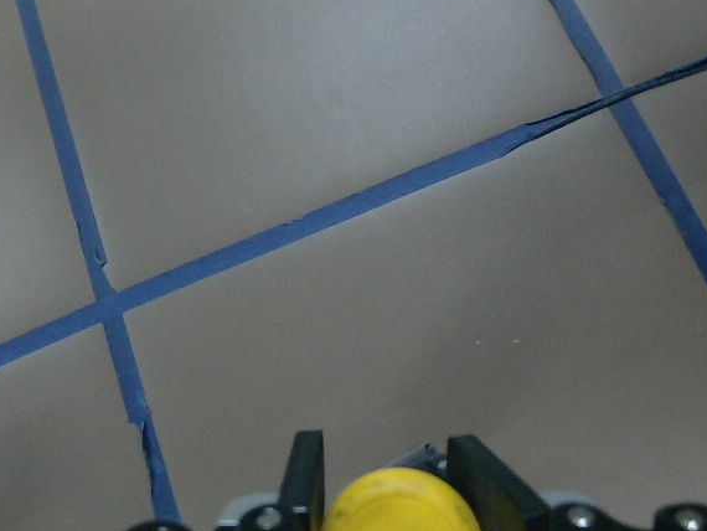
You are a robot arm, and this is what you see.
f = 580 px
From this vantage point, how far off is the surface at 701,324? 22.4 cm
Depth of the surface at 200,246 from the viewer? 25.5 cm
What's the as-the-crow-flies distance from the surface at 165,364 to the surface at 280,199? 8.7 cm
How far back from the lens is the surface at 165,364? 24.6 cm
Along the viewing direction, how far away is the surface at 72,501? 23.9 cm
